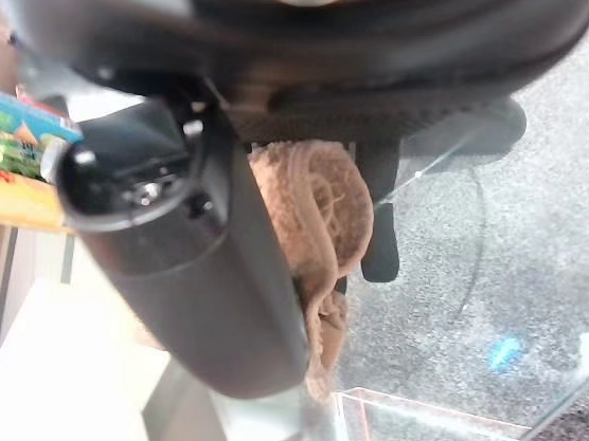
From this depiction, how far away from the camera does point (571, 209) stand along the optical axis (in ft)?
1.465

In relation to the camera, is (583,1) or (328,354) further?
(328,354)

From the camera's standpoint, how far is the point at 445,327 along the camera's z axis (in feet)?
1.625

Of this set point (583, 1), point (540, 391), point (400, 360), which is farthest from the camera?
point (400, 360)

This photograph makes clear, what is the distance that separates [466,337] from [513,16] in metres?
0.527

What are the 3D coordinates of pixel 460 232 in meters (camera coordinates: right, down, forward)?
(0.270, 0.019, 0.523)

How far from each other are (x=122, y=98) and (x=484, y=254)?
1.802 ft

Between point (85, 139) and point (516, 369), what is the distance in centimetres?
55.3

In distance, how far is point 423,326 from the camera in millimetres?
515

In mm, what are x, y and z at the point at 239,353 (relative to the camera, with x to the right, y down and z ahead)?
(-13, 32, 77)

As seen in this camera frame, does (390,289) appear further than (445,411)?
Yes

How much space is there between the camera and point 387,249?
13.5cm

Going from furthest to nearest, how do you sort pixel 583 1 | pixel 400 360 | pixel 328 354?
pixel 400 360
pixel 328 354
pixel 583 1

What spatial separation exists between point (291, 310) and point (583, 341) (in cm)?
51.2

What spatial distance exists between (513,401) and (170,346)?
528 millimetres

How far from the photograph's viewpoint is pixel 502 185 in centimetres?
50.4

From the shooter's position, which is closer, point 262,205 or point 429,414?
point 262,205

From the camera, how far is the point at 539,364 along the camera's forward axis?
0.422m

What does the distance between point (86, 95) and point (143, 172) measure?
15mm

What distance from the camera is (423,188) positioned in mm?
578

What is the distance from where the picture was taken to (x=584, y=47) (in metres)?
0.480

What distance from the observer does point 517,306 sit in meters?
0.452

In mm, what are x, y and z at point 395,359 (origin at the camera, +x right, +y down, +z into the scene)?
(168, 231, 527)
